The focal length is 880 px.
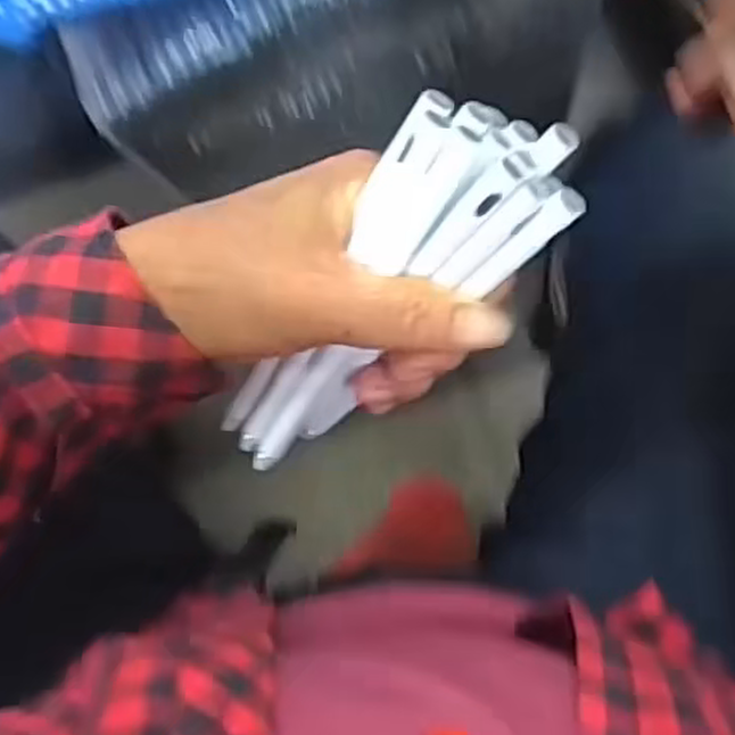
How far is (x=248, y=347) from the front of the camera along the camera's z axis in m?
0.261

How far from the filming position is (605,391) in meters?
0.443

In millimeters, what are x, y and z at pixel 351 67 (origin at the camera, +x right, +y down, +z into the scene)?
(-11, -198, 566)

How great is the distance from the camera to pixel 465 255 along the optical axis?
9.96 inches

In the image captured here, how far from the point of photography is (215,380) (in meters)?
0.287

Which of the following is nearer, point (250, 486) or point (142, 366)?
point (142, 366)

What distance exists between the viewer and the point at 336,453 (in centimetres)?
83.4

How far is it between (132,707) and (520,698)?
0.107 m

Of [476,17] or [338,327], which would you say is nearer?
[338,327]

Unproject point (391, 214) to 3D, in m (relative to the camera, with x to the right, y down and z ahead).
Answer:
(0.007, -0.044, 0.248)

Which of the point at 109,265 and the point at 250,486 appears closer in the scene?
the point at 109,265

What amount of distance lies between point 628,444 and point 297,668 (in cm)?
22.2

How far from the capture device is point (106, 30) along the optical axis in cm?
46.5

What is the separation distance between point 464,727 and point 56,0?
34.4 centimetres

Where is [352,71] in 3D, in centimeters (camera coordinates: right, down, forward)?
(-1.0, -19.7, 56.9)

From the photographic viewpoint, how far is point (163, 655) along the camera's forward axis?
0.882 ft

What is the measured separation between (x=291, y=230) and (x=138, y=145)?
333mm

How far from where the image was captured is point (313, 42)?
0.489 metres

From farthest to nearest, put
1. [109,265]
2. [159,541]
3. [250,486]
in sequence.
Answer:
[250,486] > [159,541] > [109,265]

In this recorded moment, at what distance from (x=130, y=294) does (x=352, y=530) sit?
0.608 meters

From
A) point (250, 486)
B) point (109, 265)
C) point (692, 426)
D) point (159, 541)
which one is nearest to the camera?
point (109, 265)

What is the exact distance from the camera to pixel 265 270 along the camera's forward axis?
251mm
